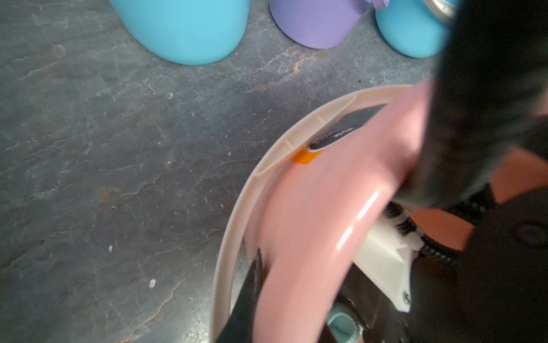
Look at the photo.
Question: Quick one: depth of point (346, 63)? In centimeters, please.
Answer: It's 35.7 cm away.

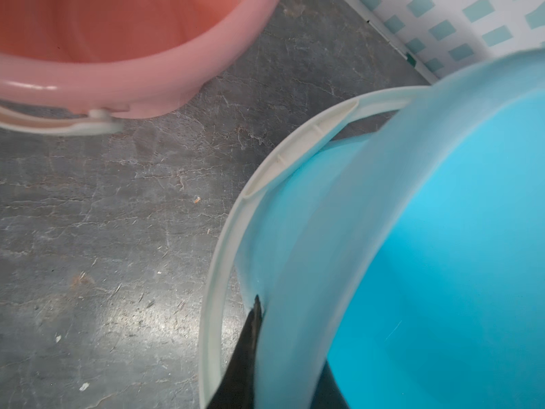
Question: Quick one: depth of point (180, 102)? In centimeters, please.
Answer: It's 26.1 cm away.

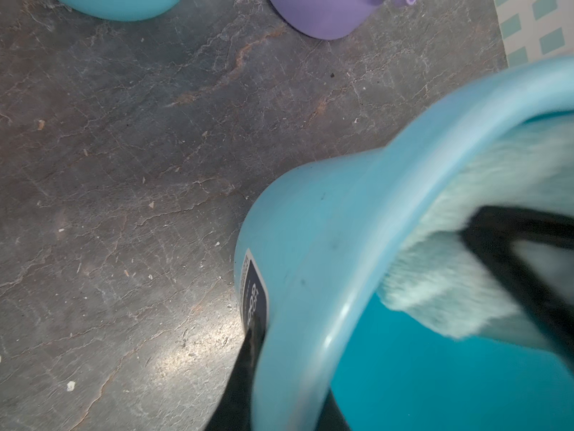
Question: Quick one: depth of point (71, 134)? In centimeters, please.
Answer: It's 21.4 cm away.

